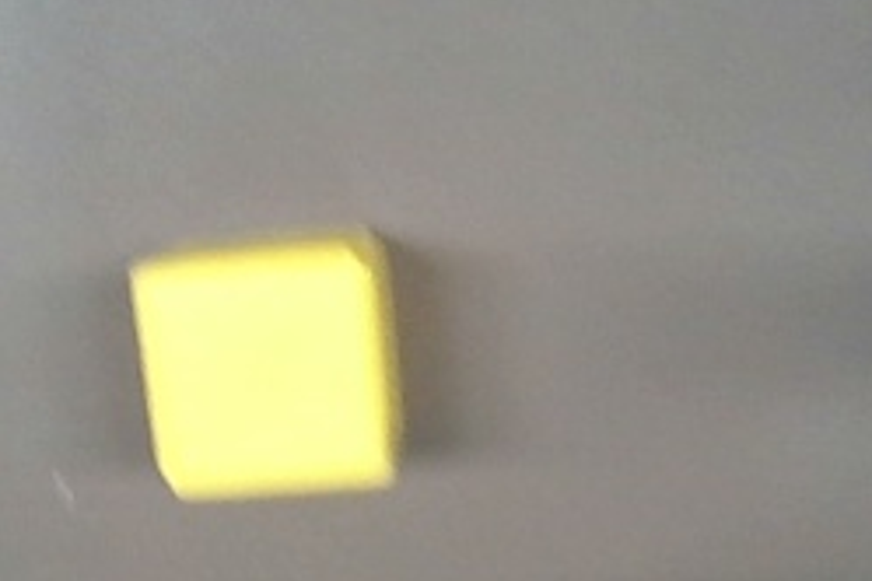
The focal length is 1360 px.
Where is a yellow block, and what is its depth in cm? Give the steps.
Location: (271, 355)
Opposite edges: (256, 243), (279, 491)
Apparent size = √((279 - 256)² + (491 - 243)²) = 249 px
Actual size ≈ 5.3 cm
Distance from the camera = focal length × actual size / apparent size = 1360 × 5.3 / 249 = 28.9 cm
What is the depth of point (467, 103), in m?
0.320
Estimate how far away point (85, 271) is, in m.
0.340
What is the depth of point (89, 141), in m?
0.331
